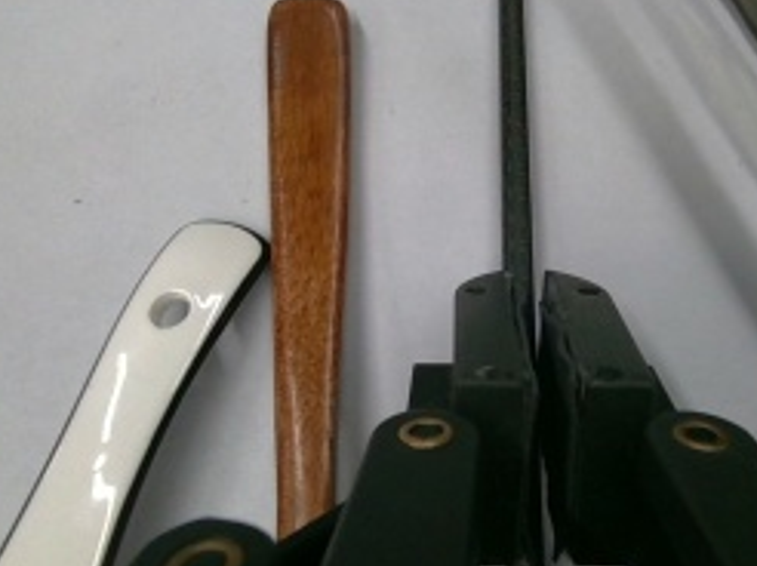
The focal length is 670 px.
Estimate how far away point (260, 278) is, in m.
0.119
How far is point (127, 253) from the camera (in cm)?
11.9
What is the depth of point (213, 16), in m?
0.135
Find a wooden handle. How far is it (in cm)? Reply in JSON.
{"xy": [306, 19], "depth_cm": 12.7}
